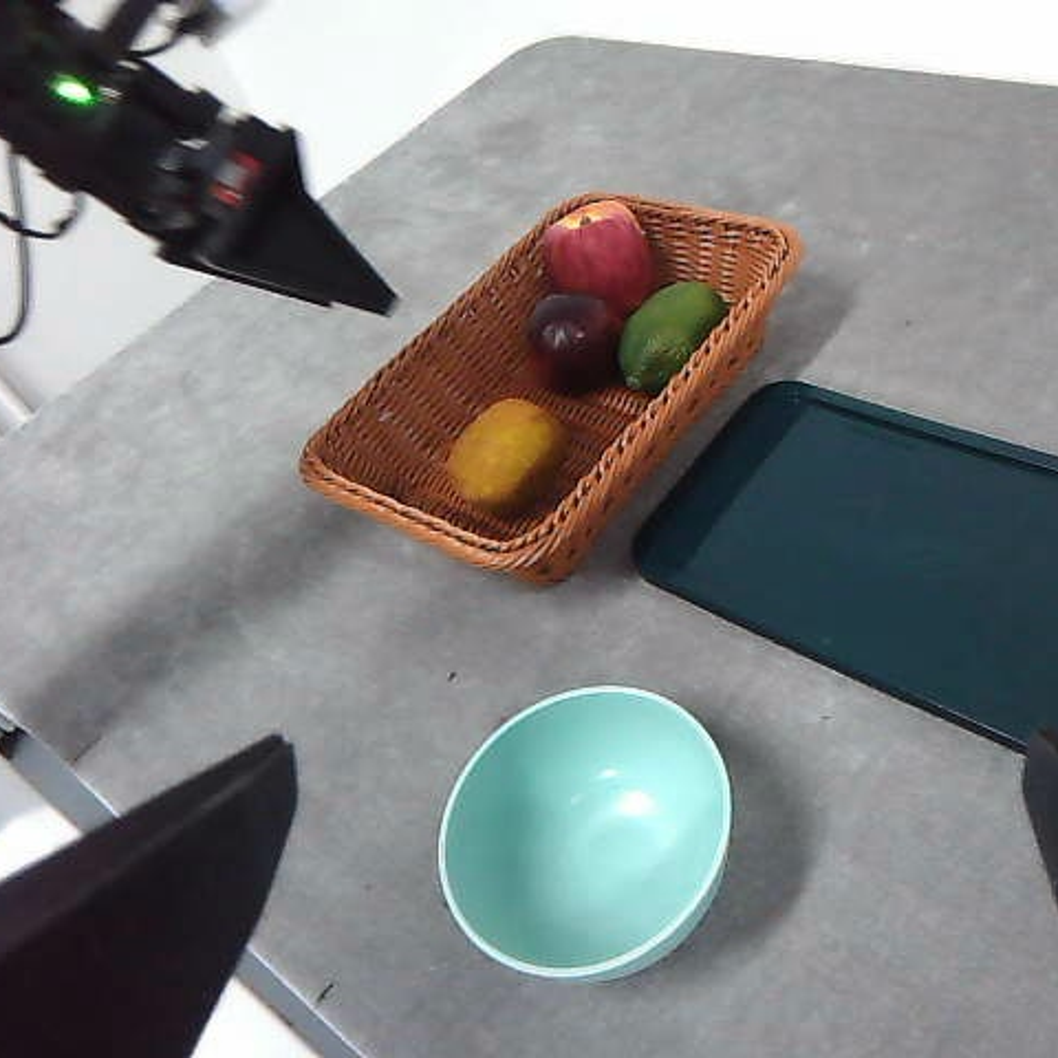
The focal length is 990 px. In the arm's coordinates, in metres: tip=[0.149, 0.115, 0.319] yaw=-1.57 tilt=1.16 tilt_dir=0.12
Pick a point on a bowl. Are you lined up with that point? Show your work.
Bowl: pixel (585, 834)
Going straight down, the gripper lands: below the image
Offset right in the image: about -0.107 m
Offset up in the image: about 0.143 m
Image right, in the arm's axes = (cos(yaw), sin(yaw)) = (cos(-1.57), sin(-1.57)) = (0.001, -1.000)
Image up, in the arm's axes = (-sin(yaw), cos(yaw)) = (1.000, 0.001)
Move = offset right * image right + offset up * image up = -0.107 * (0.001, -1.000) + 0.143 * (1.000, 0.001) = (0.143, 0.107) m
Target = tip + move = (0.149, 0.115) + (0.143, 0.107) = (0.292, 0.222) m
Length of the move = sqrt(0.143^2 + 0.107^2) = 0.179 m
Lined up (within 0.02 m)? 0.179 >= 0.02, so no
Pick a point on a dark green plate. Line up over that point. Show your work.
Dark green plate: pixel (929, 552)
Going straight down, the gripper lands: below the image
Offset right in the image: about 0.066 m
Offset up in the image: about 0.274 m
Image right, in the arm's axes = (cos(yaw), sin(yaw)) = (cos(-1.57), sin(-1.57)) = (0.001, -1.000)
Image up, in the arm's axes = (-sin(yaw), cos(yaw)) = (1.000, 0.001)
Move = offset right * image right + offset up * image up = 0.066 * (0.001, -1.000) + 0.274 * (1.000, 0.001) = (0.274, -0.066) m
Target = tip + move = (0.149, 0.115) + (0.274, -0.066) = (0.423, 0.049) m
Length of the move = sqrt(0.274^2 + (-0.066)^2) = 0.282 m
Lined up before moving (within 0.02 m)? 0.282 >= 0.02, so no
